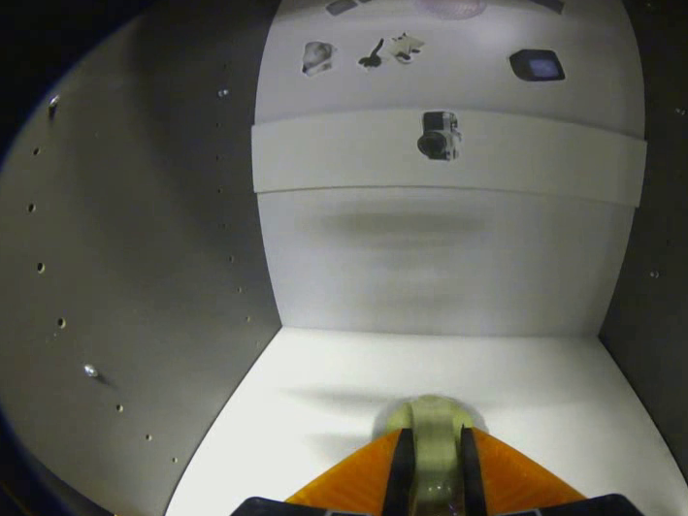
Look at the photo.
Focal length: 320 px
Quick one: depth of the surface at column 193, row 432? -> Measured from the camera, the surface at column 193, row 432 is 176 millimetres away.
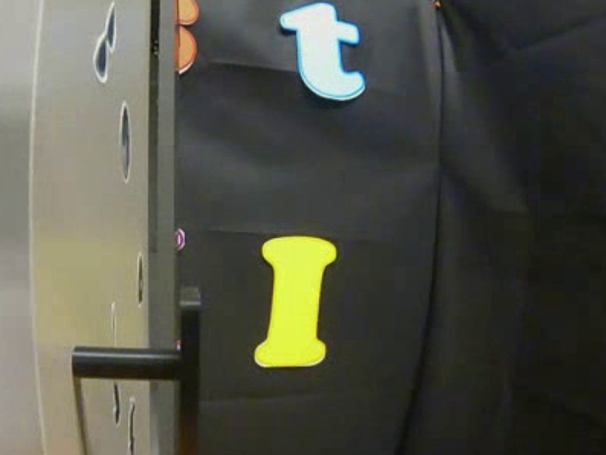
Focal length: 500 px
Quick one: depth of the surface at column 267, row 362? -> Measured from the camera, the surface at column 267, row 362 is 850 millimetres away.
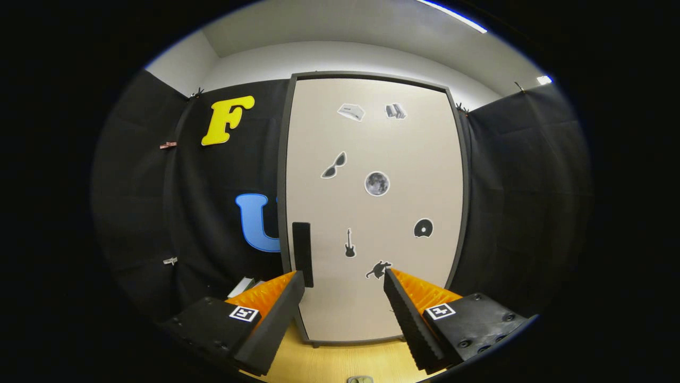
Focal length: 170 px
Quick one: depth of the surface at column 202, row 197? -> Measured from the camera, the surface at column 202, row 197 is 733 millimetres away.
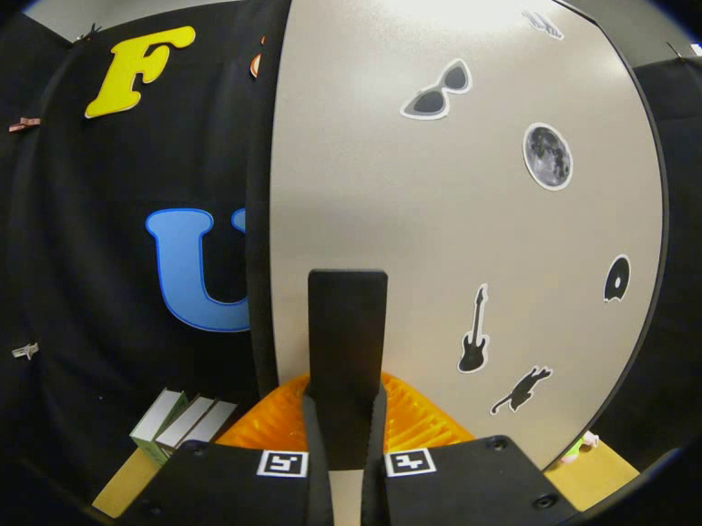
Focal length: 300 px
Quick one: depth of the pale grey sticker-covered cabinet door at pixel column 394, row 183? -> Measured from the camera, the pale grey sticker-covered cabinet door at pixel column 394, row 183 is 134 millimetres away.
